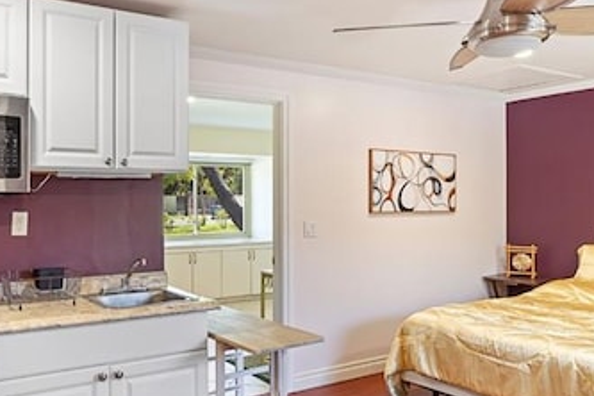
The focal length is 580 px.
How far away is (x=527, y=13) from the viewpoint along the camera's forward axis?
2377mm

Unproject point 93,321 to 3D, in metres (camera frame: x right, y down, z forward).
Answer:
(-0.82, 0.50, 2.27)

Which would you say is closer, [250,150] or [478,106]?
[478,106]

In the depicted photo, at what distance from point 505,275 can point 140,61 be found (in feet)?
12.8

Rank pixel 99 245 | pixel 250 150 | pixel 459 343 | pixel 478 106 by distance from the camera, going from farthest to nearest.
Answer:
pixel 250 150, pixel 478 106, pixel 459 343, pixel 99 245

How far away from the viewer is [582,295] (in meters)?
4.24

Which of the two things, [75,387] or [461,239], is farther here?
[461,239]

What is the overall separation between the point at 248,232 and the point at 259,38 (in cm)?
450

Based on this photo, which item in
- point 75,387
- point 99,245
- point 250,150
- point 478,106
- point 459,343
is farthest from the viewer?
point 250,150

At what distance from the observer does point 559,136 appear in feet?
17.1

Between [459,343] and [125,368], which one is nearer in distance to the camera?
[125,368]

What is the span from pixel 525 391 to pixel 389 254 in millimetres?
1744

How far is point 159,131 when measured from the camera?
280cm

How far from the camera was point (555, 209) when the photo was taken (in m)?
5.22

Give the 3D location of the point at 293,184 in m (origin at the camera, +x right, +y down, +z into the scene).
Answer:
(-0.04, -0.09, 4.15)

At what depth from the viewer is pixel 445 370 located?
3556 millimetres

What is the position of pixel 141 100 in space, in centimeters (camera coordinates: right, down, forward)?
(-75, -47, 274)

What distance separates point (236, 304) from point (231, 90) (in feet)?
12.8

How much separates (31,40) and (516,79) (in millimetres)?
3720

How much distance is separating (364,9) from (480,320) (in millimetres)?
1935

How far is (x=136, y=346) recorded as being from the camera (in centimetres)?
240

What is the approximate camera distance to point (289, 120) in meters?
4.15

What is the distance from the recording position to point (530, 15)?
238 cm
